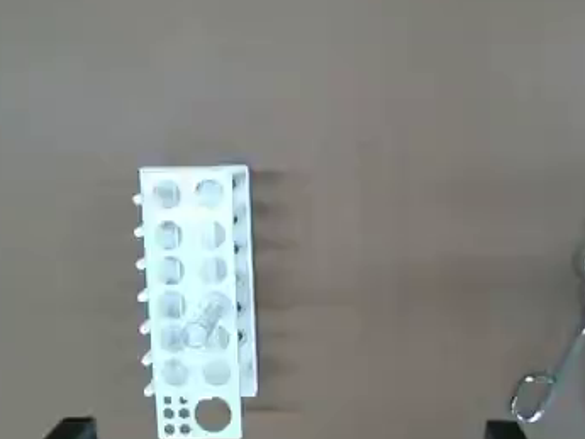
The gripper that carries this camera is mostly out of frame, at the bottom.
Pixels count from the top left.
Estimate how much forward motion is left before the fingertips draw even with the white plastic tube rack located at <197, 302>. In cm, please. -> 36.3 centimetres
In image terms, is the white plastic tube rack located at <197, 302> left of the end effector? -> Yep
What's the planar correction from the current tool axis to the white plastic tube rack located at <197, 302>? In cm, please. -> Left: 10.4 centimetres, down: 6.5 centimetres
